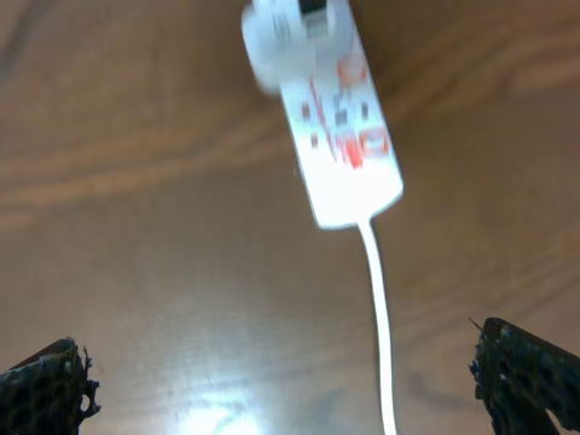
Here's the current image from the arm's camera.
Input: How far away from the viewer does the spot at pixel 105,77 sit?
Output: 29.6 centimetres.
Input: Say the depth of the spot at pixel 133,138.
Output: 29.5 centimetres.
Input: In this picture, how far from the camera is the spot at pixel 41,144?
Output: 29.4 centimetres.
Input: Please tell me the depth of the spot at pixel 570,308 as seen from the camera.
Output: 29.0 centimetres.
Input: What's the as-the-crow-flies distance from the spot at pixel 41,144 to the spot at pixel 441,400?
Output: 35.6 centimetres.
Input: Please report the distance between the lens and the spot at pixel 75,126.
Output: 29.5 centimetres.
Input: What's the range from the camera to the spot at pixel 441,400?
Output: 28.6 centimetres.
